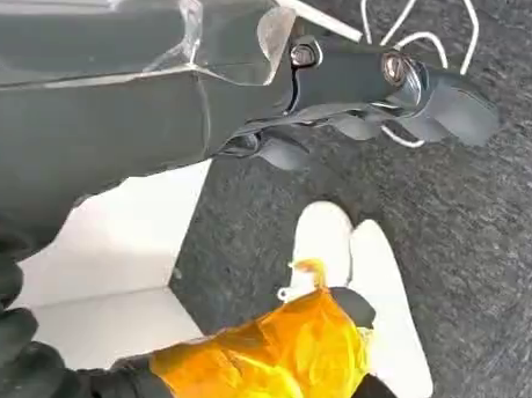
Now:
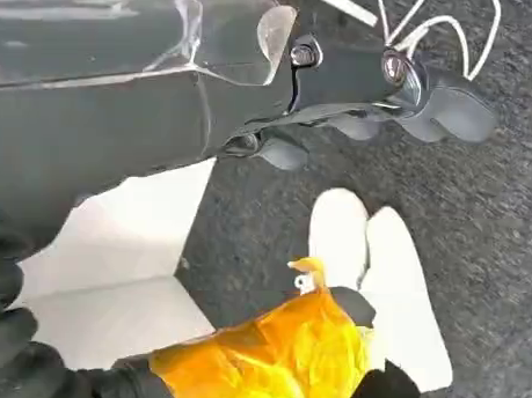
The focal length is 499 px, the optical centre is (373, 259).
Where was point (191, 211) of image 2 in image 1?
[184, 223]
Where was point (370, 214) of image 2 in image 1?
[353, 227]
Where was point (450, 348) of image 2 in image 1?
[431, 360]
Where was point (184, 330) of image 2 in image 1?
[176, 341]
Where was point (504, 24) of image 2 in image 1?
[482, 40]
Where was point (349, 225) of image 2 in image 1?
[335, 236]
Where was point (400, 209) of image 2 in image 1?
[383, 222]
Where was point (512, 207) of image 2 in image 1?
[492, 220]
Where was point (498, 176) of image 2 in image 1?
[478, 189]
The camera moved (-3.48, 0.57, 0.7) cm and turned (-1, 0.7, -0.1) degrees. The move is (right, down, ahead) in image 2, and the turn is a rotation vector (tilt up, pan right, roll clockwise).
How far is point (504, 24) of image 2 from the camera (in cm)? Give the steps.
Match in image 1: (482, 40)
Lens distortion: small
Corrected for the turn = (482, 40) rotated by (1, -0.7, 0.1) degrees = (477, 30)
Disparity in x = 477 − 504 = -27 px
Pixels from centre = 477 − 373 = 104 px
Depth = (focal length × move right − pixels from centre × move ahead) / disparity = (499 × (-3.48) − 104 × 0.7) / (-27) = (-1736.52 − 72.8) / (-27) = -1809.32 / (-27) = 67.0 cm
